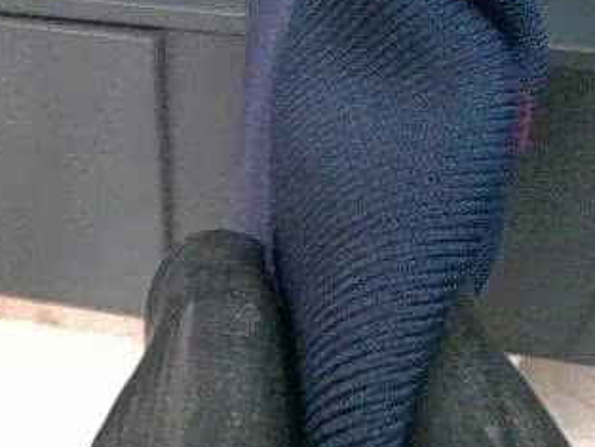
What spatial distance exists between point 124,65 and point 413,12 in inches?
18.19

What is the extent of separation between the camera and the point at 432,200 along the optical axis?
67mm

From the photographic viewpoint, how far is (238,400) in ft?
0.191

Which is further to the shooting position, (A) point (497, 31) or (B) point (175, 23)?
(B) point (175, 23)

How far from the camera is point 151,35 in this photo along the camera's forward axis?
0.490 meters

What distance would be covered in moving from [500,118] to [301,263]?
0.072 feet

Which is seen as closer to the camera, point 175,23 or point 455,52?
point 455,52

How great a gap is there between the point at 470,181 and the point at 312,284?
0.054ft

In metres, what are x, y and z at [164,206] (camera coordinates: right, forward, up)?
(-0.104, 0.591, 0.013)

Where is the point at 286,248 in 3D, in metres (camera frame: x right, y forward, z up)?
(-0.001, 0.073, -0.002)

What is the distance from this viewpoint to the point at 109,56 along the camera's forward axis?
499 millimetres

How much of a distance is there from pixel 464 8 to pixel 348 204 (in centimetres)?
2.0

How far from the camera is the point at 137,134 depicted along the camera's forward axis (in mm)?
543

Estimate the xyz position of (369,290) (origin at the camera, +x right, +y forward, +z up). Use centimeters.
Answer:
(0.6, 6.5, -0.6)

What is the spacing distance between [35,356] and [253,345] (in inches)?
35.97

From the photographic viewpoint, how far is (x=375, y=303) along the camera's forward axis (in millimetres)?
65

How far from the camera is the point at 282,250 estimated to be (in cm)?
7.4

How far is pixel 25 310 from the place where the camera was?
95.0 centimetres

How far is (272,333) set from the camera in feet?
0.219

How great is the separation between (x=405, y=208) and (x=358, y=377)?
15 mm
